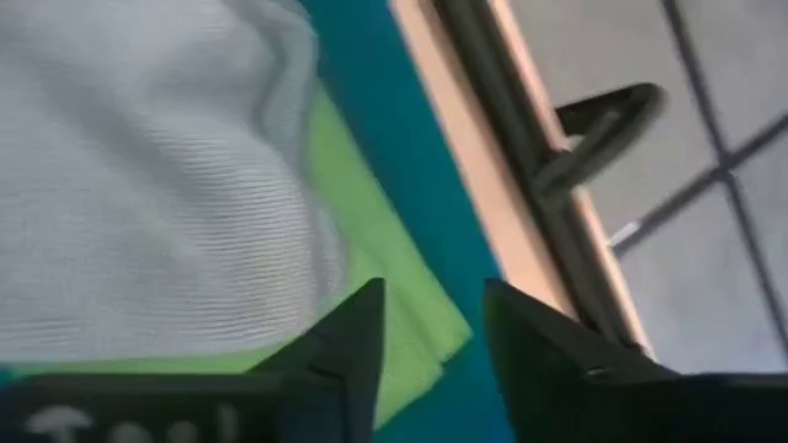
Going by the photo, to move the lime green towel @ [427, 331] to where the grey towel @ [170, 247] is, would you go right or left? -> Left.
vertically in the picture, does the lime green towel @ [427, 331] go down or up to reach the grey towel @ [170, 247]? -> Up.
